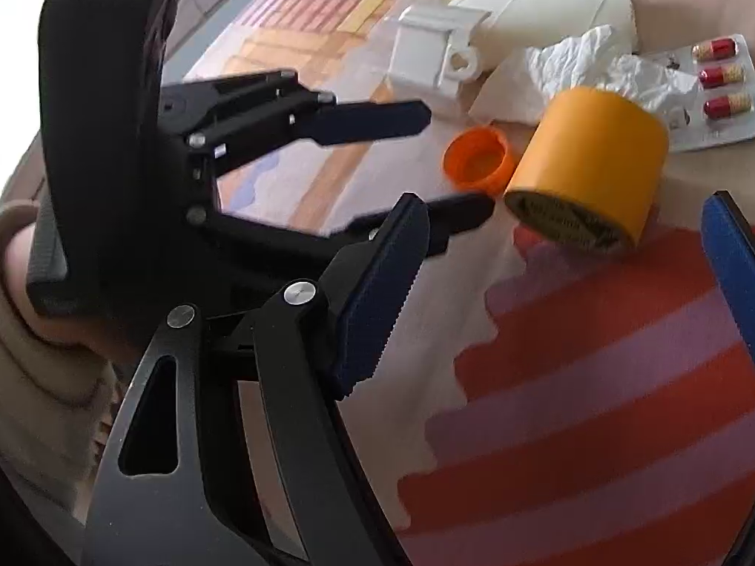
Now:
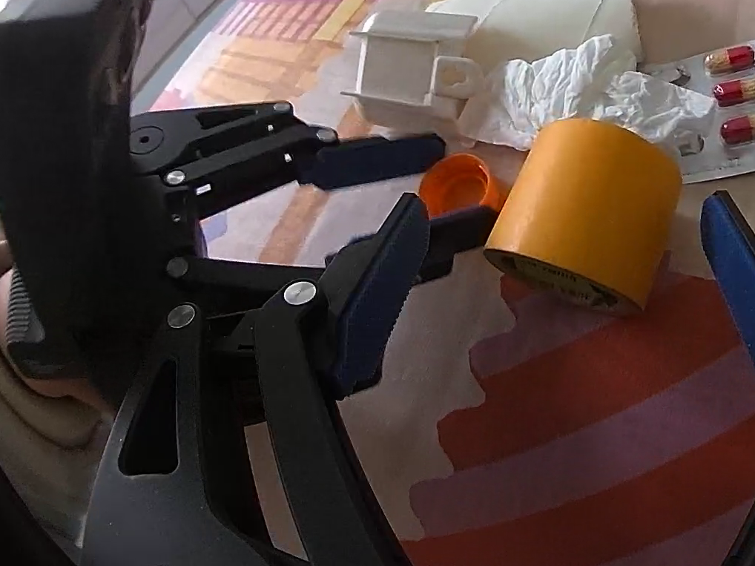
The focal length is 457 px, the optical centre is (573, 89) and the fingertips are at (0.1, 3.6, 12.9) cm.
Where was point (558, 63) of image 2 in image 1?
[565, 48]
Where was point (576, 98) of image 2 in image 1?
[581, 76]
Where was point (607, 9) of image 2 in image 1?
[609, 5]
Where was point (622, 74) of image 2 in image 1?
[620, 57]
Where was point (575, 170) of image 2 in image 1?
[581, 129]
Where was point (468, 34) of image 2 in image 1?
[484, 26]
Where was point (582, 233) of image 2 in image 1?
[586, 176]
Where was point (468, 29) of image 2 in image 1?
[483, 22]
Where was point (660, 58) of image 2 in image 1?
[654, 48]
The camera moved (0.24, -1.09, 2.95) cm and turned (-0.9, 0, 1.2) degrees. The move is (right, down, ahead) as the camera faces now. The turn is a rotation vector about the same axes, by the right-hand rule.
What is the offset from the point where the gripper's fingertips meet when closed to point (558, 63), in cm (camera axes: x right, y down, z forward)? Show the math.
In image 1: (565, 48)
Lens distortion: small
With the camera's turn undone = (565, 48) rotated by (0.9, 0, -1.2) degrees = (564, 41)
Disparity in y = 41 − 63 = -22 px
Pixels from centre = 41 − 89 = -48 px
Depth = (focal length × move down − pixels from centre × move ahead) ÷ disparity = (457 × (-1.09) − (-48) × 2.95) ÷ (-22) = (-498.13 − (-141.6)) ÷ (-22) = -356.53 ÷ (-22) = 16.2 cm
Right of the camera = (x − centre x) × depth ÷ focal length = (558 − 573) × 16.2 ÷ 457 = -0.5 cm
Down from the camera = (y − centre y) × depth ÷ focal length = (63 − 89) × 16.2 ÷ 457 = -0.9 cm
Offset = (right, down, depth) − fingertips = (-0.5, -0.9, 16.2) − (0.1, 3.6, 12.9) = (-0.6, -4.5, 3.3) cm
Between the fingers? no
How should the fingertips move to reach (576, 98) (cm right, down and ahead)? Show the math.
In image 1: (581, 76)
Lens distortion: small
With the camera's turn undone = (581, 76) rotated by (0.9, 0, -1.2) degrees = (581, 69)
Disparity in y = 69 − 98 = -29 px
Pixels from centre = 69 − 89 = -20 px
Depth = (focal length × move down − pixels from centre × move ahead) ÷ disparity = (457 × (-1.09) − (-20) × 2.95) ÷ (-29) = (-498.13 − (-59)) ÷ (-29) = -439.13 ÷ (-29) = 15.1 cm
Right of the camera = (x − centre x) × depth ÷ focal length = (576 − 573) × 15.1 ÷ 457 = 0.1 cm
Down from the camera = (y − centre y) × depth ÷ focal length = (98 − 89) × 15.1 ÷ 457 = 0.3 cm
Offset = (right, down, depth) − fingertips = (0.1, 0.3, 15.1) − (0.1, 3.6, 12.9) = (0.0, -3.3, 2.2) cm
Between the fingers? no
